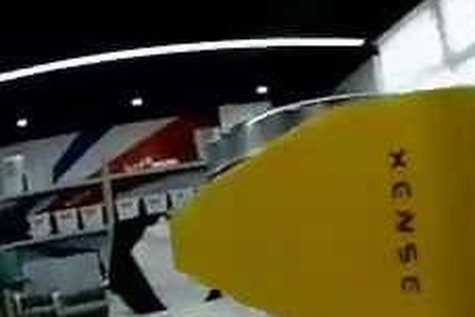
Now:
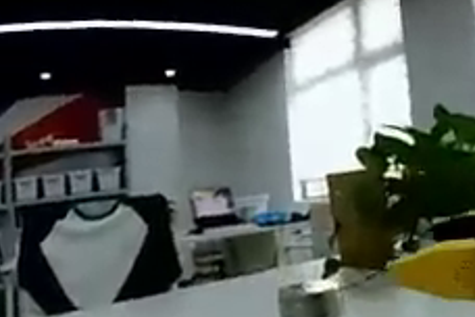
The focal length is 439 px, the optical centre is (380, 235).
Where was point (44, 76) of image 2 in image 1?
[136, 102]
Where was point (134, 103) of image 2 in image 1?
[229, 121]
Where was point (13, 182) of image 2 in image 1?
[114, 204]
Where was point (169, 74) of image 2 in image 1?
[261, 90]
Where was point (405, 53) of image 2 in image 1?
out of view
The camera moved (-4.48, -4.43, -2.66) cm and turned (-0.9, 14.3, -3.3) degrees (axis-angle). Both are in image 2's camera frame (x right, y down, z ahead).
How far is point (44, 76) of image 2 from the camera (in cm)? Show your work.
In image 1: (136, 102)
Lens distortion: too large to triangulate
Estimated depth ≈ 358.3 cm
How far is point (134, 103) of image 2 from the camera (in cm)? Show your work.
In image 1: (229, 121)
Lens distortion: too large to triangulate
Estimated depth ≈ 439.2 cm
